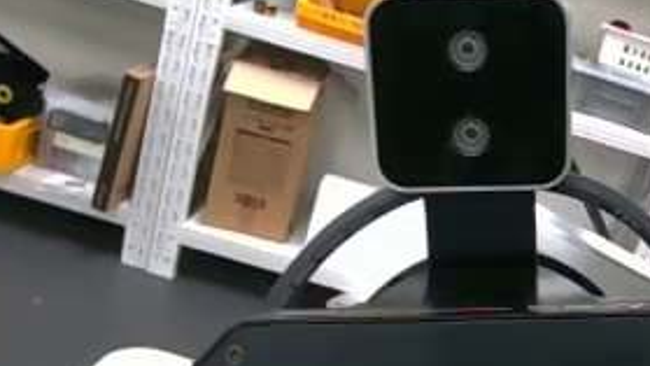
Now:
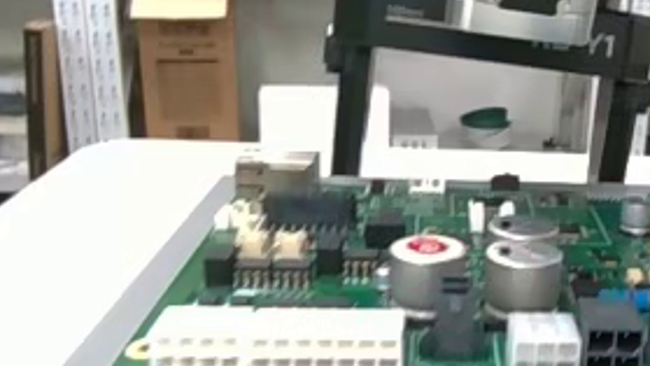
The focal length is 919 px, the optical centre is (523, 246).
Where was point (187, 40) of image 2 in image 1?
[269, 119]
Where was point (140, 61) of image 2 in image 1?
[222, 125]
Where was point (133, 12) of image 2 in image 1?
[228, 83]
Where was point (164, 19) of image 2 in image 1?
[253, 98]
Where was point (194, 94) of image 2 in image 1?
[262, 168]
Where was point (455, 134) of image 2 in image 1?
hidden
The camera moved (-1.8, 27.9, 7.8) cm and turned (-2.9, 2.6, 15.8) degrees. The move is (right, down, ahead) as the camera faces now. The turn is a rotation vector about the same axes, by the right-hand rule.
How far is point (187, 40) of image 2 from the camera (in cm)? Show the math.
Match in image 1: (269, 119)
Lens distortion: small
Without the rotation = (269, 119) rotated by (2.9, -2.6, -15.8) degrees = (190, 151)
Shift in y = 151 − 40 = 111 px
Pixels from centre = 151 − 246 = -95 px
Depth = (focal length × move down − pixels from centre × move ahead) / shift = (919 × 27.9 − (-95) × 7.8) / 111 = (25640.1 − (-741)) / 111 = 26381.1 / 111 = 237.7 cm
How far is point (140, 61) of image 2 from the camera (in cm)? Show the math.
Match in image 1: (222, 125)
Lens distortion: small
Without the rotation = (222, 125) rotated by (2.9, -2.6, -15.8) degrees = (145, 170)
Shift in y = 170 − 61 = 109 px
Pixels from centre = 170 − 246 = -76 px
Depth = (focal length × move down − pixels from centre × move ahead) / shift = (919 × 27.9 − (-76) × 7.8) / 109 = (25640.1 − (-592.8)) / 109 = 26232.9 / 109 = 240.7 cm
